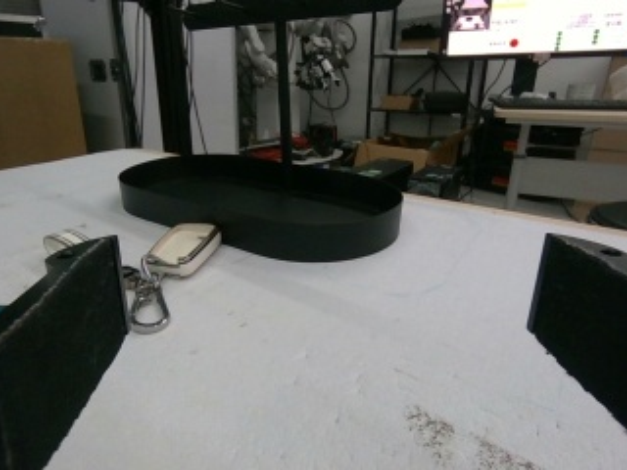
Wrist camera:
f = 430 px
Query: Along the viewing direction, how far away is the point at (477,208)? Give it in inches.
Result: 16.9 inches
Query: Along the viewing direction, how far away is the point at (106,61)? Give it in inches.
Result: 79.7 inches
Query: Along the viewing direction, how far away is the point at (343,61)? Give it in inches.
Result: 126.3 inches
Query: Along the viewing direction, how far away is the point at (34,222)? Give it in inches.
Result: 14.8 inches
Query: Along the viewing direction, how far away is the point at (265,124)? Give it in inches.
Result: 130.9 inches
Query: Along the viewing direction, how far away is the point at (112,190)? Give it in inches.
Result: 18.6 inches
